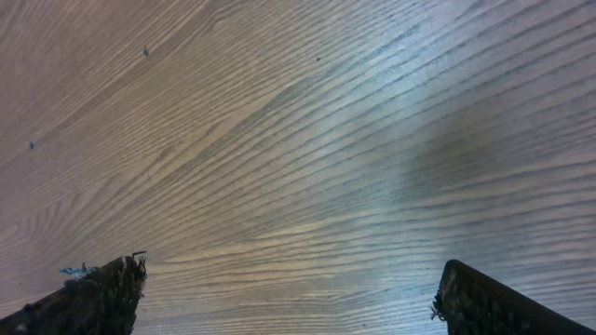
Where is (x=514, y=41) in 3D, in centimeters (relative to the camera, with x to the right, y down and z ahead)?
(14.3, -8.1, 19.5)

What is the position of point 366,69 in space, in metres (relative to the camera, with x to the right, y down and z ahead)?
(0.055, -0.075, 0.234)

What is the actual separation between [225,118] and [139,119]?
117 millimetres

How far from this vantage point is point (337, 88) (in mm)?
246

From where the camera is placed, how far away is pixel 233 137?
0.962ft

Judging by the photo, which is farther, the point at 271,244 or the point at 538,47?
the point at 271,244

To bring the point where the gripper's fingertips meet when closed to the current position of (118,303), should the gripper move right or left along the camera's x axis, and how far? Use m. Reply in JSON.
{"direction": "left", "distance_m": 0.047}

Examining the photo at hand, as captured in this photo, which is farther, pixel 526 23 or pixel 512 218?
pixel 512 218

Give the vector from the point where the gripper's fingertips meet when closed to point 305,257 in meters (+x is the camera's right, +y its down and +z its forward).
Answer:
(0.010, 0.052, 0.193)

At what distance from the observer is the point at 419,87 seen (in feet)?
0.73

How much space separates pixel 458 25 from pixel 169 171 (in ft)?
0.98

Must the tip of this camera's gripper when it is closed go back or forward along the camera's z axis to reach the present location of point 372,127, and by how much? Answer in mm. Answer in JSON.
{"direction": "forward", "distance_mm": 146}

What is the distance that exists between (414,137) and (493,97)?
57 millimetres

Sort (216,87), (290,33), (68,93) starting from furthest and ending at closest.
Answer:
1. (68,93)
2. (216,87)
3. (290,33)

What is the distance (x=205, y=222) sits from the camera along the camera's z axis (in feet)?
1.08

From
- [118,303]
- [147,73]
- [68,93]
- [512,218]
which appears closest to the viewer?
[118,303]

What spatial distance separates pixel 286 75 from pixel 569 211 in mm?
228

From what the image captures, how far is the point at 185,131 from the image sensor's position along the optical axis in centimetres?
31.5

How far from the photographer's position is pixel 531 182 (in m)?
0.21

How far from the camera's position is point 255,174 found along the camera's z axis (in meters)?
0.29

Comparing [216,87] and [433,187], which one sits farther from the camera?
[216,87]

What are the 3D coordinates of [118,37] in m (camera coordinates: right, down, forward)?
(-0.193, -0.140, 0.327)

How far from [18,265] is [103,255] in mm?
239

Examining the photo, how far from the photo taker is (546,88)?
0.19 meters

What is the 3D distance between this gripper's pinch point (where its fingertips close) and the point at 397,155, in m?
0.17

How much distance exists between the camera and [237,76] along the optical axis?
0.28m

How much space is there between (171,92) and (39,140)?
0.848ft
